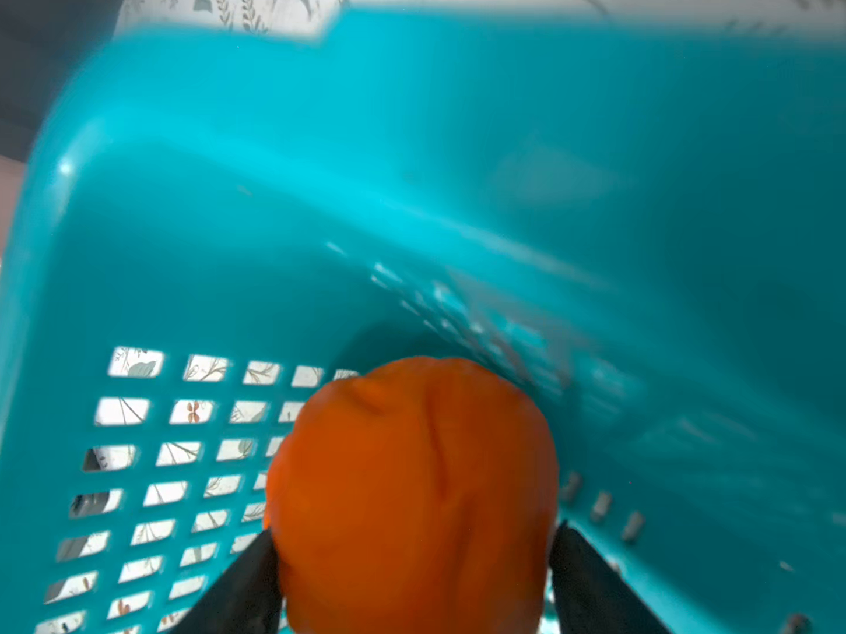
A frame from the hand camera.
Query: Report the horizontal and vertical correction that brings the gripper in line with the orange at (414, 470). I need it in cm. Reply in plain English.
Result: Translate 0.2 centimeters left and 3.0 centimeters up.
